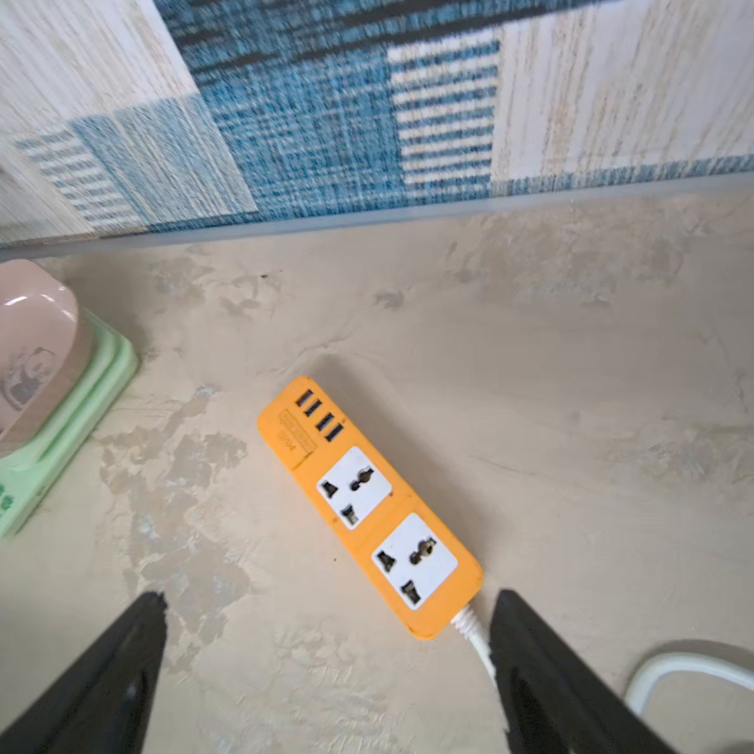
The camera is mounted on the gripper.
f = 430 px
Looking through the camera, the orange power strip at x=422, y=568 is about 231 millimetres away.
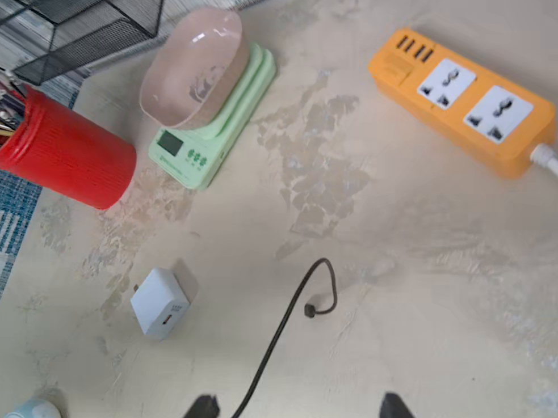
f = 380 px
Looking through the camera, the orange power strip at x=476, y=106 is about 292 millimetres away.
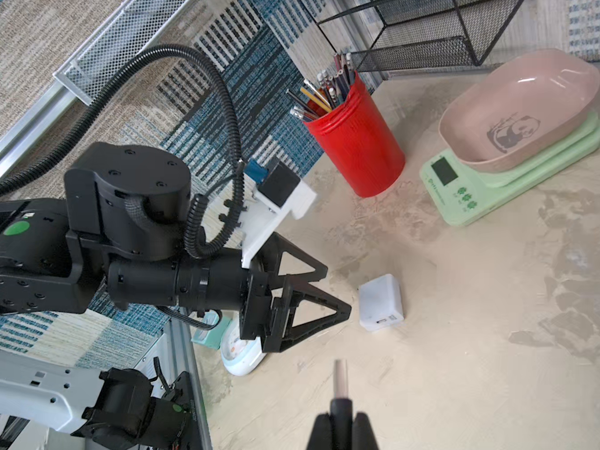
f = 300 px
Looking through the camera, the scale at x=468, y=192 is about 380 millimetres away.
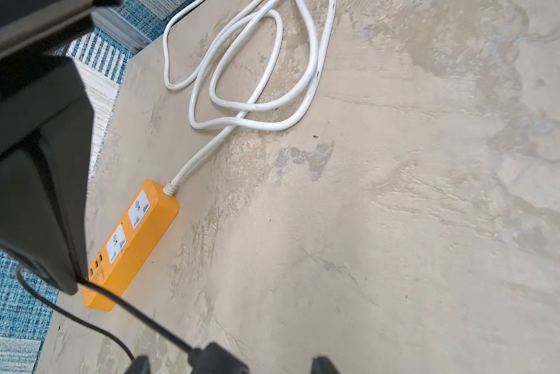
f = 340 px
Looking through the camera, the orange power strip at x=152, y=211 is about 375 millimetres away.
